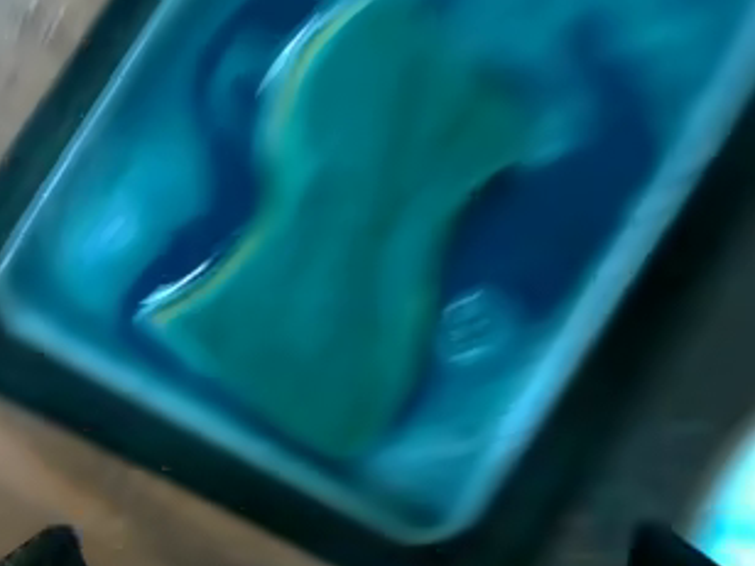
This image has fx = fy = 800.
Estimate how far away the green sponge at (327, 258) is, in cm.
24.7
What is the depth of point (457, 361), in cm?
26.3
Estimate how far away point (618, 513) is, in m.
0.290
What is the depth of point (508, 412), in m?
0.271
